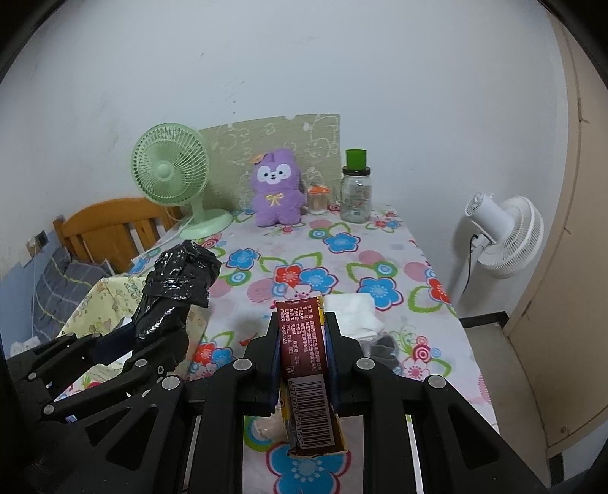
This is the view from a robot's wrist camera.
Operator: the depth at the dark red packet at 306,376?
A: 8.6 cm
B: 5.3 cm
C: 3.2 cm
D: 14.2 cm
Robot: A
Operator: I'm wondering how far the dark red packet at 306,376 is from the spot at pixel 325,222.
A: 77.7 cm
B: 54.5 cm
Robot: B
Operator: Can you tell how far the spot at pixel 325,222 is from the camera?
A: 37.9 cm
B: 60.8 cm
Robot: B
